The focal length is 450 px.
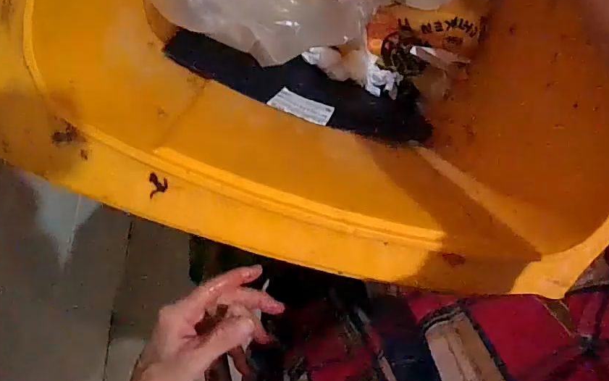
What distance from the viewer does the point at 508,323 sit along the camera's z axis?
0.245m

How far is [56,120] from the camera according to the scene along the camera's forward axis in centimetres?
27.2

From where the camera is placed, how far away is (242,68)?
0.584 meters

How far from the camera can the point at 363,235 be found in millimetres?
314

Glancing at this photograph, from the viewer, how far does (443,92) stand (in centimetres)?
70.0

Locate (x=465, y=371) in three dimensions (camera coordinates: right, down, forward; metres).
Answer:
(0.091, 0.111, 0.238)

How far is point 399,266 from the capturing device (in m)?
0.330

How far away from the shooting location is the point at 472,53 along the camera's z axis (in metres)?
0.653

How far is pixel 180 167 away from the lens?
0.294 meters

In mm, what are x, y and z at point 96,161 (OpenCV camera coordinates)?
(-143, -15, 287)

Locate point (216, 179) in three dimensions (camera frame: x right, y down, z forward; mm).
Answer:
(-59, -6, 298)

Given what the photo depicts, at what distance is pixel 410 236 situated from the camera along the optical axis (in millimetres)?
328
